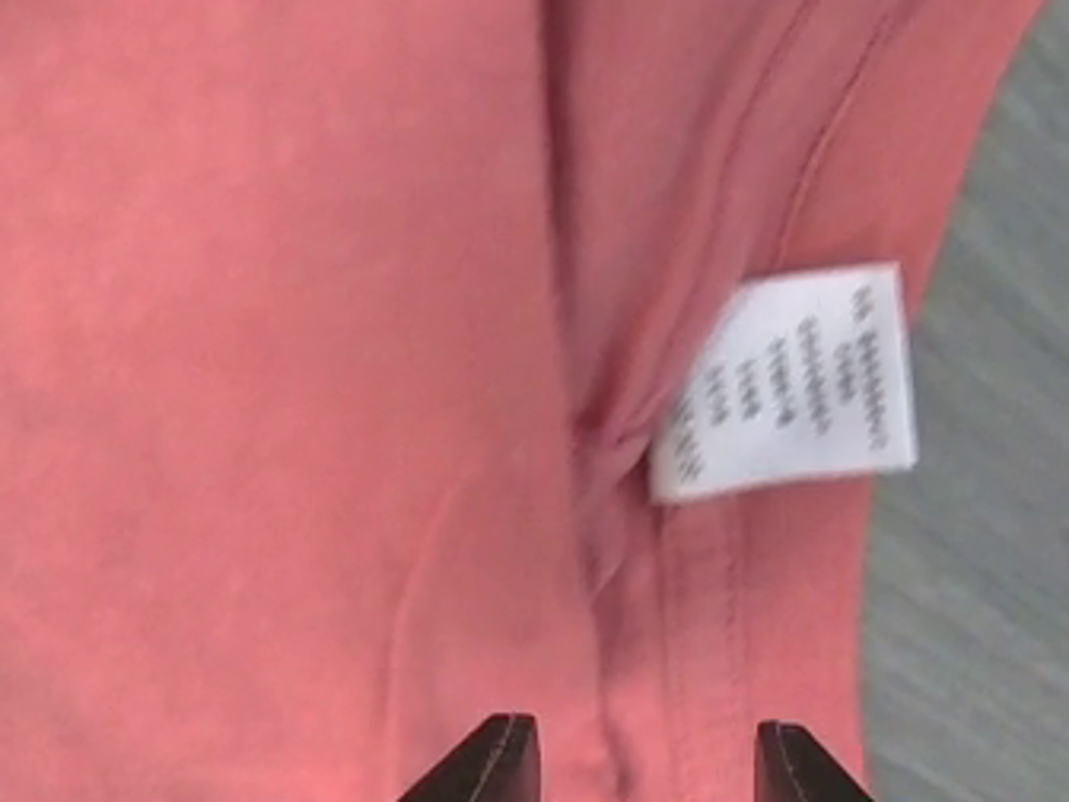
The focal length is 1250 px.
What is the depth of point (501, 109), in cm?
14.3
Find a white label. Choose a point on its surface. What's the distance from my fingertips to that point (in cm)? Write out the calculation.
Where the fingertips would meet: at (640, 741), depth ≈ 14.9 cm
White label: at (787, 380), depth ≈ 16.2 cm
Forward = object depth - fingertip depth = 16.2 - 14.9 = 1.3 cm
Right of the fingertips ≈ 1.9 cm
Down from the fingertips ≈ -4.5 cm
Straight-line distance = √(forward² + right² + down²) = √(1.3² + 1.9² + (-4.5)²) = 5.1 cm
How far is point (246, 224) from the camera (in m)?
0.145
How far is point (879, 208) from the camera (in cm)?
15.5
